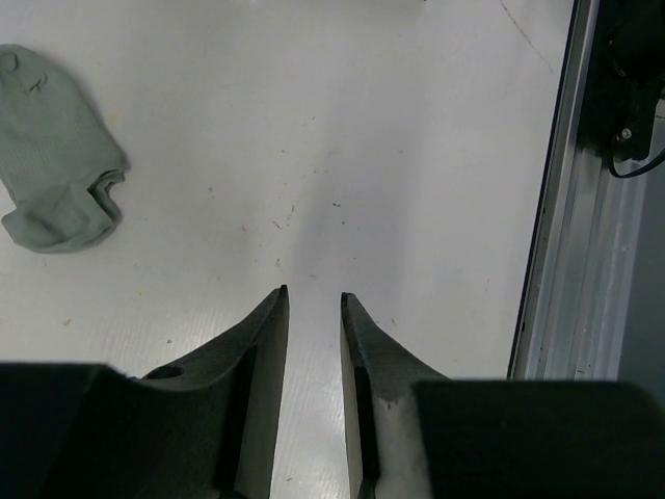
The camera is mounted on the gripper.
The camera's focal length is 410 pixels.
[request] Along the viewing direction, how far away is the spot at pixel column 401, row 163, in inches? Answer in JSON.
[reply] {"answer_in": 13.9}
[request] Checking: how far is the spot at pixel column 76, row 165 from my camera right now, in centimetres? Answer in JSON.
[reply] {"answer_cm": 30.5}
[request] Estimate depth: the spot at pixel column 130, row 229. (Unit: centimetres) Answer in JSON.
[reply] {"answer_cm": 31.6}
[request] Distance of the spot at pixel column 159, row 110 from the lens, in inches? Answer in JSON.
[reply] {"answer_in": 12.9}
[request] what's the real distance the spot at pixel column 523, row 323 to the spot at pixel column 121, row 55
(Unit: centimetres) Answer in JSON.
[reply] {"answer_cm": 40.8}
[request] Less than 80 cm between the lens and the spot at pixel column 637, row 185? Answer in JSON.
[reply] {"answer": true}
